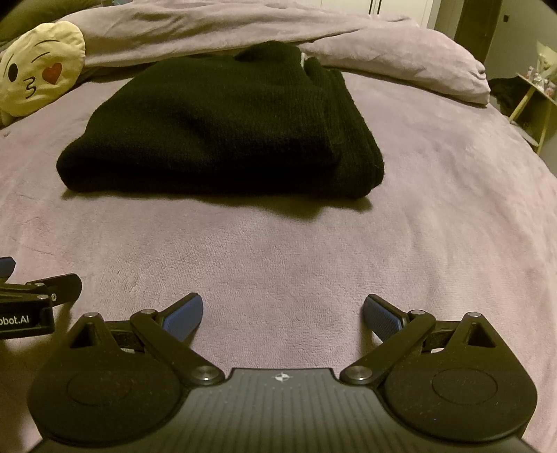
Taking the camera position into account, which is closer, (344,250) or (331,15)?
(344,250)

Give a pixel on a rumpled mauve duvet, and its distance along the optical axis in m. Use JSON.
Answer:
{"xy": [383, 49], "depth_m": 0.441}

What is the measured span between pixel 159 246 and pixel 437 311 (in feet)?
0.642

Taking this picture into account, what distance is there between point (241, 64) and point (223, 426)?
1.199 ft

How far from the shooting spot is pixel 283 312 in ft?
0.479

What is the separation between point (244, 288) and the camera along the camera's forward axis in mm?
153

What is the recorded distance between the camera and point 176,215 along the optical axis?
0.182 m

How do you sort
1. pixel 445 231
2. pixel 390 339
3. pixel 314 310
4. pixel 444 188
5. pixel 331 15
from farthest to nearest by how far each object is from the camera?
1. pixel 331 15
2. pixel 444 188
3. pixel 445 231
4. pixel 314 310
5. pixel 390 339

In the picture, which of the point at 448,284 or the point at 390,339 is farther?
the point at 448,284

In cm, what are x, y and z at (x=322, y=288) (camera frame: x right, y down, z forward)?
(2.3, 3.1, 15.8)

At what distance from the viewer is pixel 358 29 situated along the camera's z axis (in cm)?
47.5

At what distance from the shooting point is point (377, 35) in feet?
1.472

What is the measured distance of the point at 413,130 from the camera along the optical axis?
0.322m

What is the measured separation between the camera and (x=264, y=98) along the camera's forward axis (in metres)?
0.178

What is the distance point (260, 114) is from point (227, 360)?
156mm

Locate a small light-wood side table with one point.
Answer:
[522, 105]

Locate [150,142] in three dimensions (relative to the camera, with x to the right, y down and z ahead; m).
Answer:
(-0.100, -0.071, 0.168)

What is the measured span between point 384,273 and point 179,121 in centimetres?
18.5

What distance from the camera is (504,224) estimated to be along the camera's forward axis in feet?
0.708
